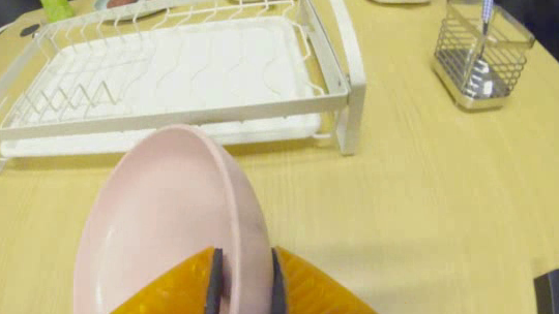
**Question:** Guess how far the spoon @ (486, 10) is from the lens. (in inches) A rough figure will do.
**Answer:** 11

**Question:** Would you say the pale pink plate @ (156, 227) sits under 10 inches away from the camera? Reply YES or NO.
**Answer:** YES

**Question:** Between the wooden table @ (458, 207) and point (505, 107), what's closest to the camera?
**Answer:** wooden table @ (458, 207)

